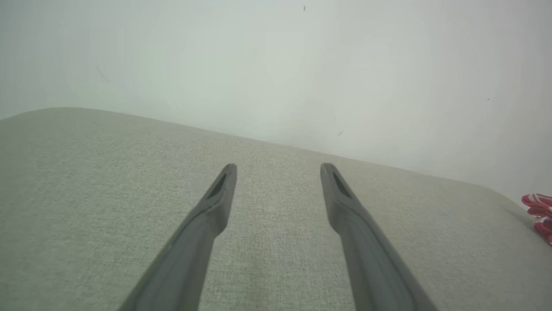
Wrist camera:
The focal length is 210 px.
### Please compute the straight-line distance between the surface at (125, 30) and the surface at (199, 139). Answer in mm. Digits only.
316

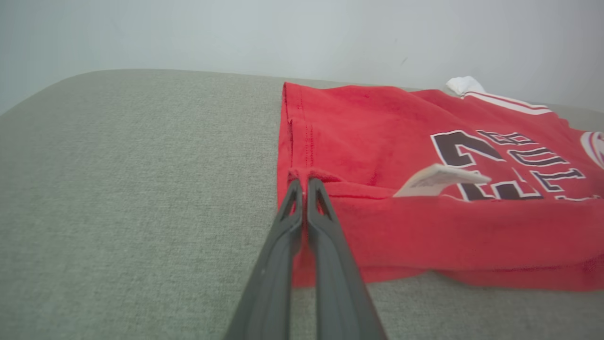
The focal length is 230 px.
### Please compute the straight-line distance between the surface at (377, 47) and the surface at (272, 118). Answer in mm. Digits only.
366

